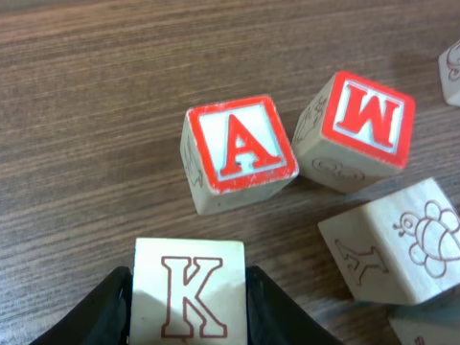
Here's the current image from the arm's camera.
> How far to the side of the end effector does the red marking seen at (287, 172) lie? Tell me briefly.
Estimate: 3.0 centimeters to the right.
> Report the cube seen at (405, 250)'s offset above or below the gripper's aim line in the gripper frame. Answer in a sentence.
Go 1.2 centimeters up.
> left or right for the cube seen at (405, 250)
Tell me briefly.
Easy: right.
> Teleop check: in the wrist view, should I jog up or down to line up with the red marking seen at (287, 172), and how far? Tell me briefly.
3.1 centimeters up in the wrist view.
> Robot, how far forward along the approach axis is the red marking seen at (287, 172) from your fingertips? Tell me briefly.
Still 1.5 centimeters.
